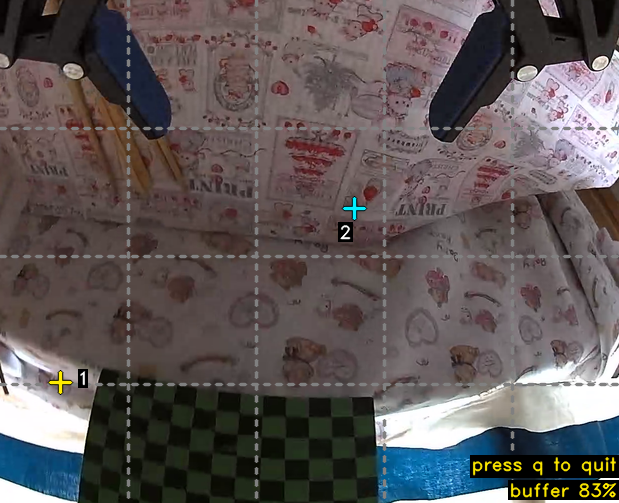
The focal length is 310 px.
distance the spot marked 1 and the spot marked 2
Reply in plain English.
Measured point to point, the spot marked 1 and the spot marked 2 are 14.4 inches apart.

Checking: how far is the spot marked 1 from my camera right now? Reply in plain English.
From the viewpoint of this photo, the spot marked 1 is 9.3 inches away.

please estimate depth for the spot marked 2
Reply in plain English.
The spot marked 2 is at a depth of 9.6 inches.

